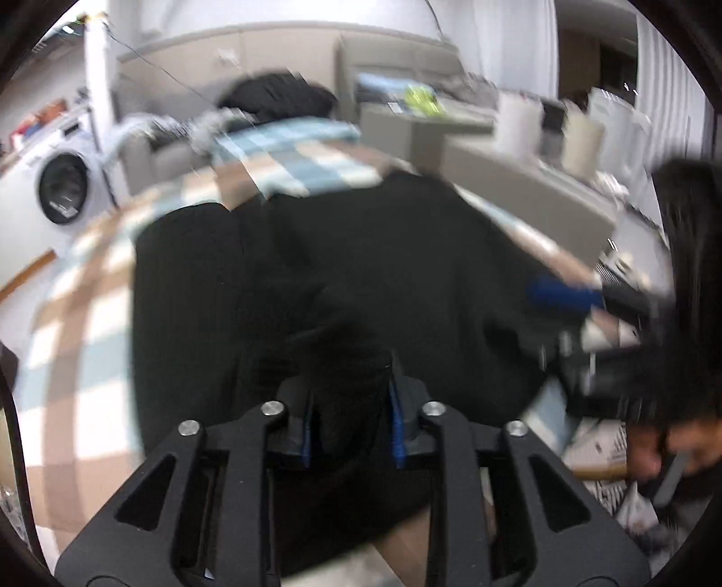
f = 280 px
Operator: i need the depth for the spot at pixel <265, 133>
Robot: 53.7 in
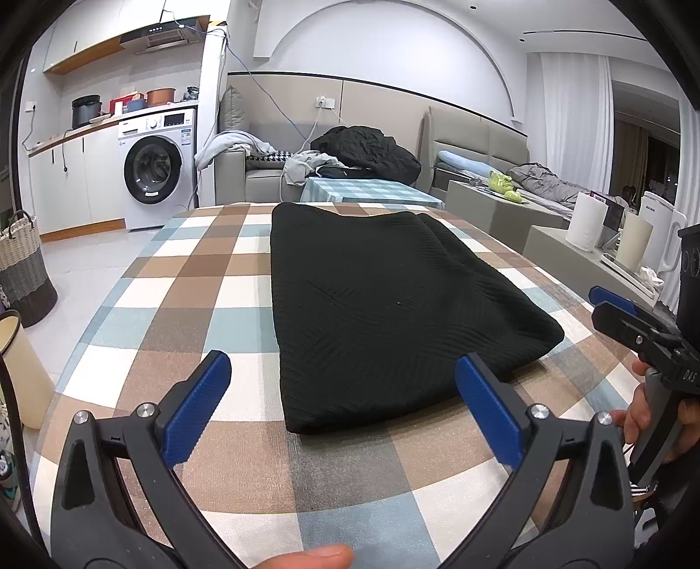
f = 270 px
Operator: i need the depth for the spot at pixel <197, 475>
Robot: 5.0 in
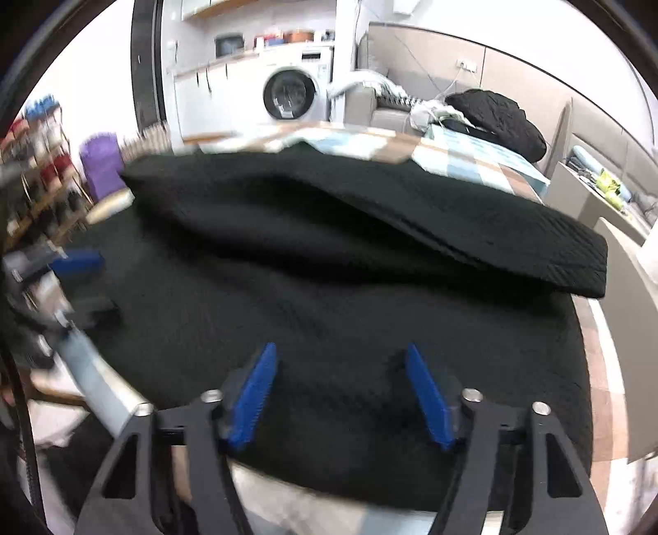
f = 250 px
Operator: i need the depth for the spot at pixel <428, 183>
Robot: 7.1 in
